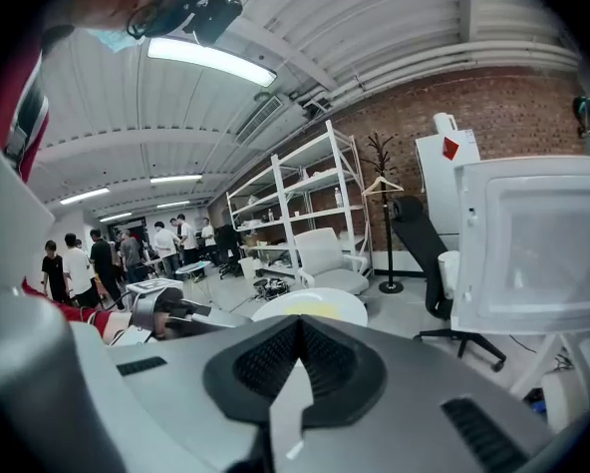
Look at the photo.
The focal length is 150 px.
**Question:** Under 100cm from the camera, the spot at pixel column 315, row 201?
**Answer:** Nope.

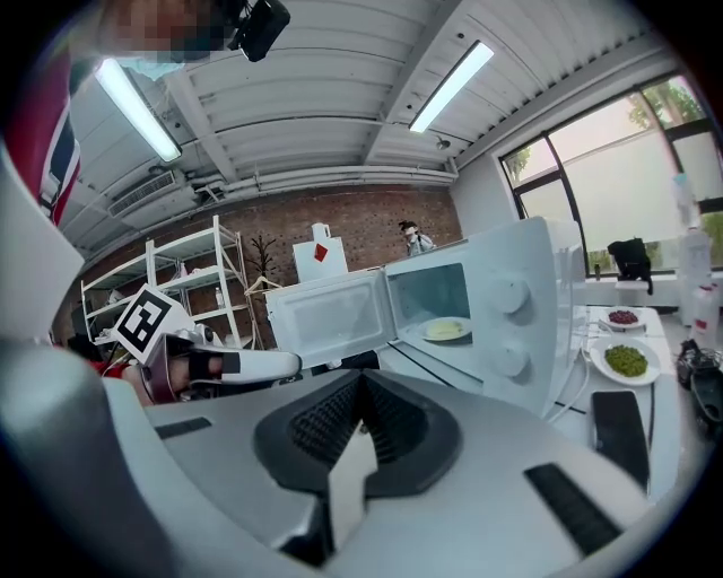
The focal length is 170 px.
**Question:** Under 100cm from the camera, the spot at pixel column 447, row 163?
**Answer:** Nope.

